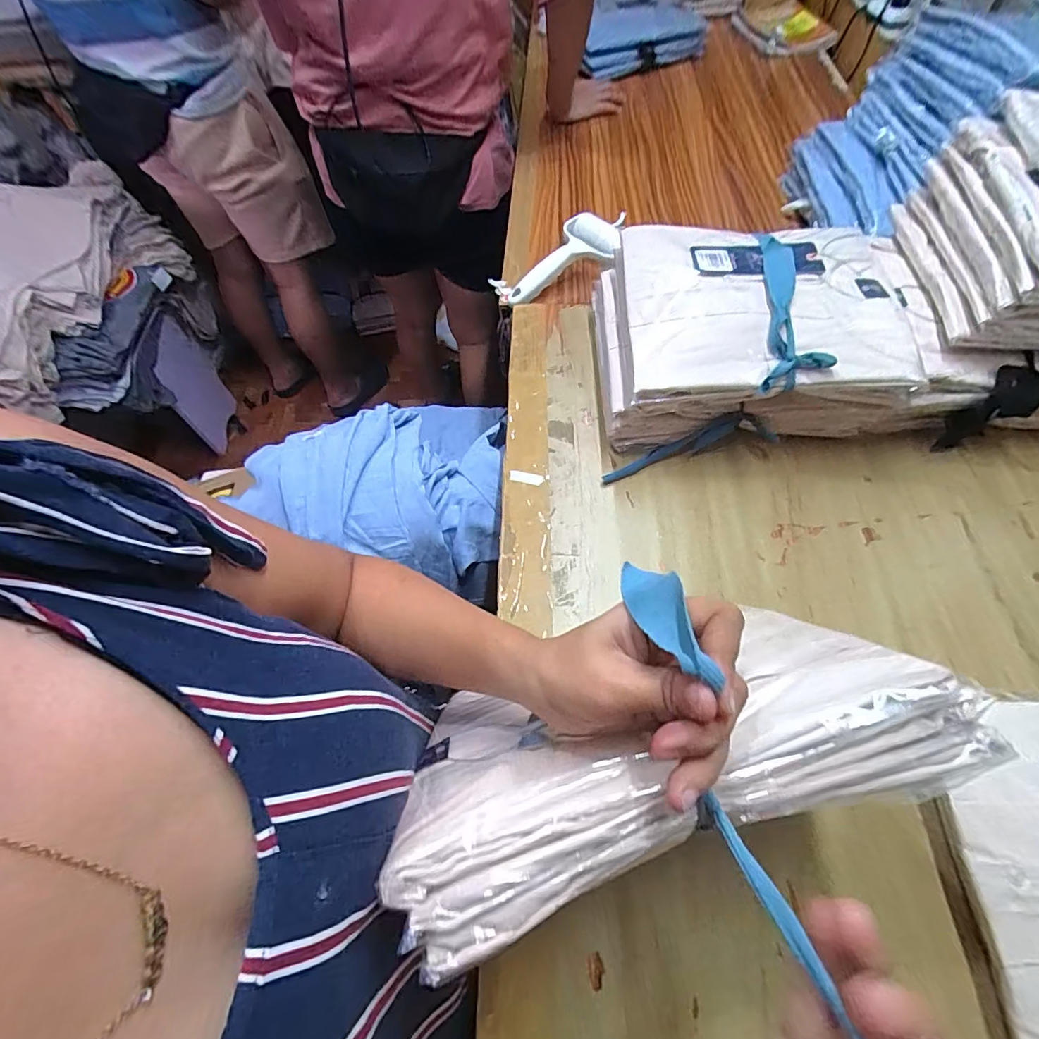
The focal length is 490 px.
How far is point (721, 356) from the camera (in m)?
0.439
